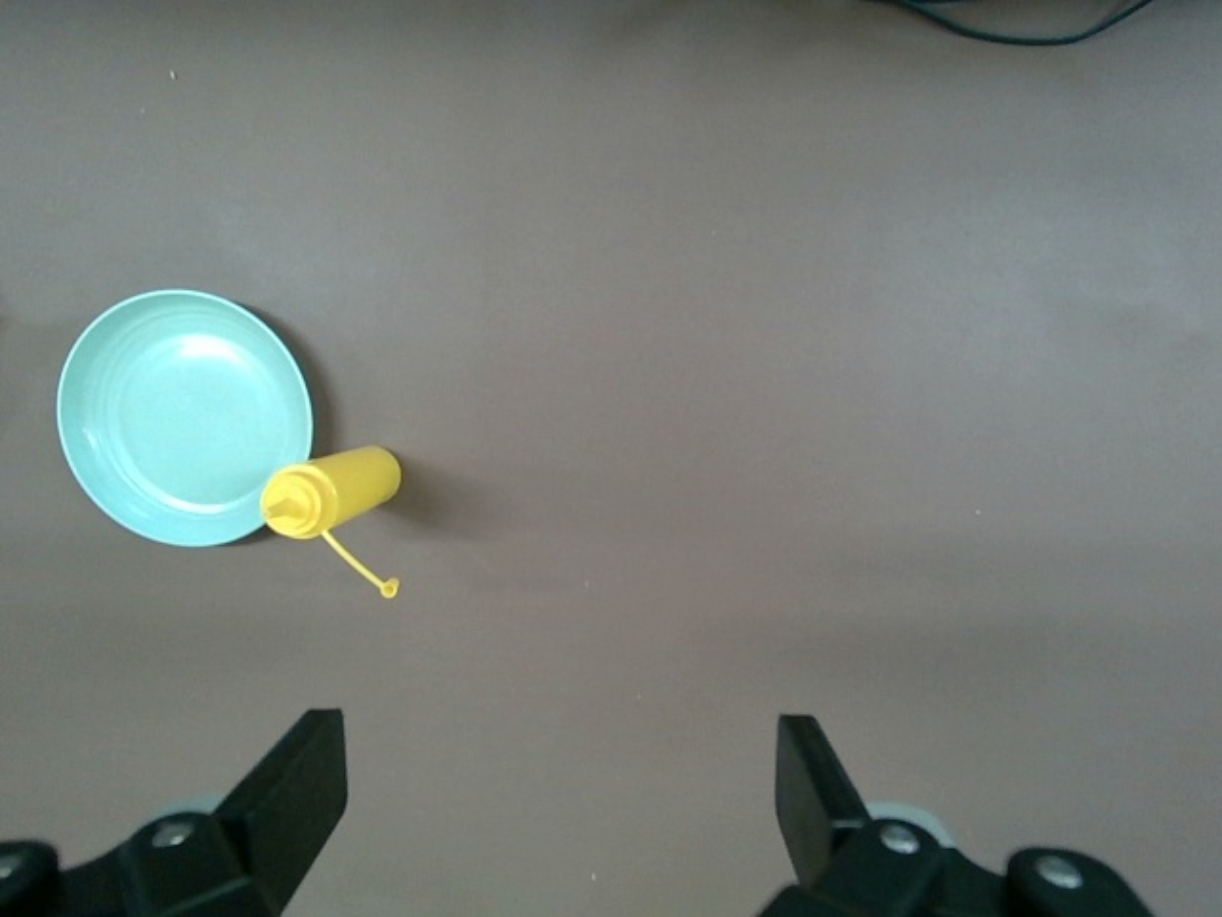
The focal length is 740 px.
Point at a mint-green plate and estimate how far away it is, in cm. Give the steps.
Pixel: (184, 400)
Opposite edges: (111, 517), (250, 314)
Apparent span = √((250 − 111)² + (517 − 314)²) = 246 px
Actual span ≈ 19.9 cm
Distance = focal length × actual span ÷ apparent span = 740 × 19.9 ÷ 246 = 59.9 cm
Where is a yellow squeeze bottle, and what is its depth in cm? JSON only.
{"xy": [316, 495], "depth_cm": 44.5}
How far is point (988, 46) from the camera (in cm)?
55.3
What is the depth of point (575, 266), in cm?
57.5
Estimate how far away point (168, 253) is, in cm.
57.9
